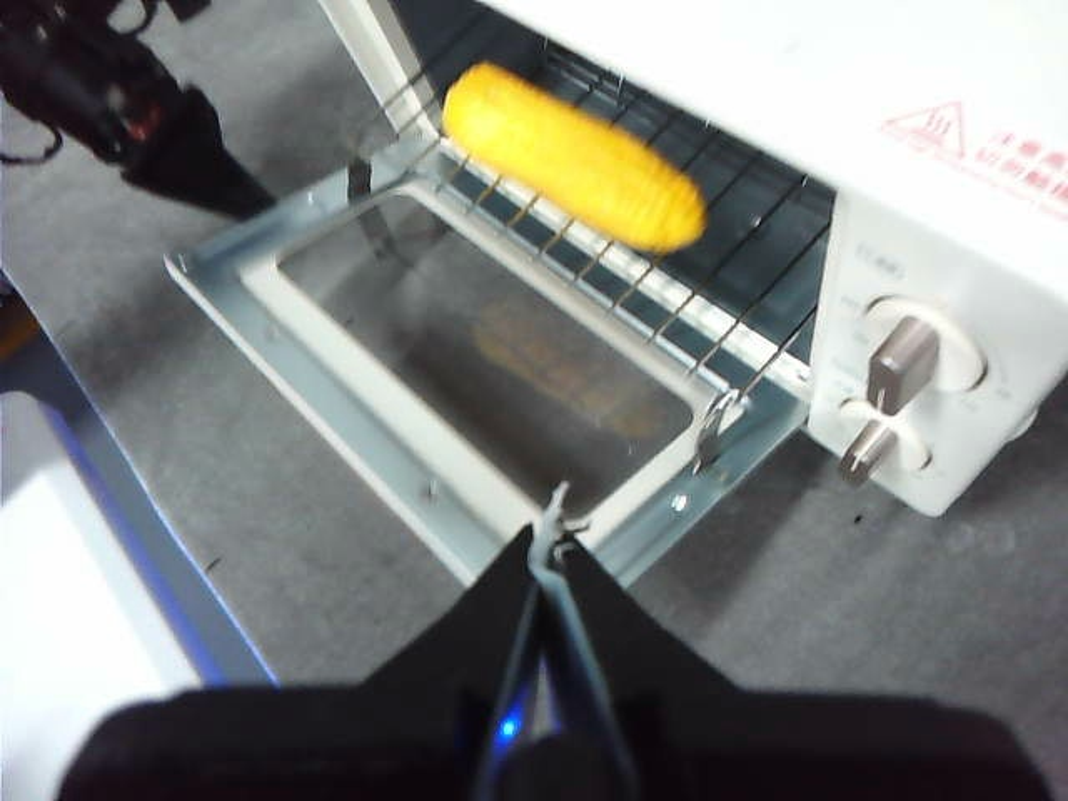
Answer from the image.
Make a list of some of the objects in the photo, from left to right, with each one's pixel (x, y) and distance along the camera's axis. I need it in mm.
1. yellow corn cob: [589, 167]; 322 mm
2. white toaster oven: [878, 274]; 214 mm

